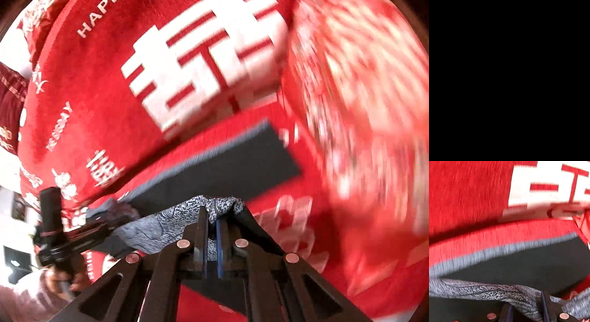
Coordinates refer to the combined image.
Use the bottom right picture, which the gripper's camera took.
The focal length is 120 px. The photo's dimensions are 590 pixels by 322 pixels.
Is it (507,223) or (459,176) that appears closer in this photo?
(459,176)

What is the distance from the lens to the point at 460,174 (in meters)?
0.20

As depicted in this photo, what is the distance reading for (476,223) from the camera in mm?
288

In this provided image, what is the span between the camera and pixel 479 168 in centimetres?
20.5

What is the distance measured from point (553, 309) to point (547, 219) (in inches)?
11.88

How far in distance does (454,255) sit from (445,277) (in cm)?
5.4

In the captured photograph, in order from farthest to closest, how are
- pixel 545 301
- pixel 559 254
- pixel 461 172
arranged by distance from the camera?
pixel 559 254 → pixel 461 172 → pixel 545 301

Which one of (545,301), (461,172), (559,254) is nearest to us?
(545,301)

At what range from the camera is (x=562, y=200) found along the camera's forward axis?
0.998 ft

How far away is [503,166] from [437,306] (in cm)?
30.5

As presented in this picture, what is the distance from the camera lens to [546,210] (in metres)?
0.33

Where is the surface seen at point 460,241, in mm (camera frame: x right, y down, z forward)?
(-115, -2, 265)

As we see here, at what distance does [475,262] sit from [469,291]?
0.12 m

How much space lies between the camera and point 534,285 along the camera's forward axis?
0.23 metres

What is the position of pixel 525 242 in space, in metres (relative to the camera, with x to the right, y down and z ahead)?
(0.038, 0.002, 0.285)

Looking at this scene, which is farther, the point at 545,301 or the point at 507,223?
the point at 507,223

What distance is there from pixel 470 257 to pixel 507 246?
0.278 ft

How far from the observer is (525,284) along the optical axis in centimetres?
22.8

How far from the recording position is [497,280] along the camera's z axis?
0.23 metres

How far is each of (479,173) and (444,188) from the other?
0.08 meters

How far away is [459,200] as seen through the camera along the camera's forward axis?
238 mm

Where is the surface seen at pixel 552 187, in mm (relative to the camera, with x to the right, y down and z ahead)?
(100, -140, 269)

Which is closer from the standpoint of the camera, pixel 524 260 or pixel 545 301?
pixel 545 301
